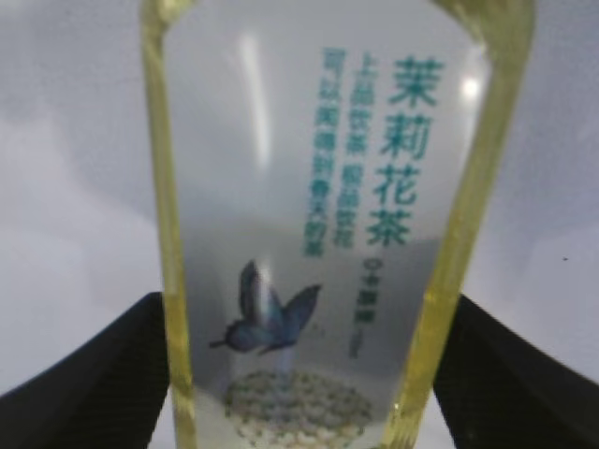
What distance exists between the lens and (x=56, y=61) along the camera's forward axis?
0.12 meters

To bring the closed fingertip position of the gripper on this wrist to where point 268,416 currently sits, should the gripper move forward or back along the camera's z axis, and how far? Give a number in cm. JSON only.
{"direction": "back", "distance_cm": 3.0}

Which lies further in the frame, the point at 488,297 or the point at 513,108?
the point at 488,297

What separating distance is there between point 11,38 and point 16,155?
0.04 meters

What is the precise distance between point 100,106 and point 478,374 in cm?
11.5

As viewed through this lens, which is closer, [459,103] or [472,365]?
[459,103]

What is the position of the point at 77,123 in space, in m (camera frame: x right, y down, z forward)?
(-0.064, -0.024, 0.132)

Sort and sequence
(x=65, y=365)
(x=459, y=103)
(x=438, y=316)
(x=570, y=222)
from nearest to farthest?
(x=459, y=103) → (x=65, y=365) → (x=438, y=316) → (x=570, y=222)

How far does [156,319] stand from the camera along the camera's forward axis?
0.11 metres

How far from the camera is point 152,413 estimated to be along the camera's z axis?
10.5 cm

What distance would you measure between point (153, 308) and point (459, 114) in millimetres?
80

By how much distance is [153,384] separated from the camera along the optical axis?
4.15 inches

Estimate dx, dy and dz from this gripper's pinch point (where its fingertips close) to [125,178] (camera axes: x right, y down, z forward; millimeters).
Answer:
(-52, -34, 18)

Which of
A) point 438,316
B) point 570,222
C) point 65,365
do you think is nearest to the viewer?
point 65,365

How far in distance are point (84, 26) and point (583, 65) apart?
125mm

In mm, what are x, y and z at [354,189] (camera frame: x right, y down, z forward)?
(8, -2, 65)

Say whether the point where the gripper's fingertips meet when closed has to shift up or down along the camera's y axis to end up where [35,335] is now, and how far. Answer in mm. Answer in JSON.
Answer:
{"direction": "down", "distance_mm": 24}

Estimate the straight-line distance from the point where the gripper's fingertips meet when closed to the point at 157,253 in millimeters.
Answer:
57

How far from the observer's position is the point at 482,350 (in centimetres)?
8.9

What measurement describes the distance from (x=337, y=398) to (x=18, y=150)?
11.6cm

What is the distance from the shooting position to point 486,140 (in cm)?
12.6

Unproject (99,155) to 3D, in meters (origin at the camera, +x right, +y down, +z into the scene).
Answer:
(-0.059, -0.015, 0.136)

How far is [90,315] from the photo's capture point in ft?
0.56

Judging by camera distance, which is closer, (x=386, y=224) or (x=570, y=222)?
(x=386, y=224)

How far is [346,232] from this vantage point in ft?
0.22

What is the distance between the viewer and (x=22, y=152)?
5.41 inches
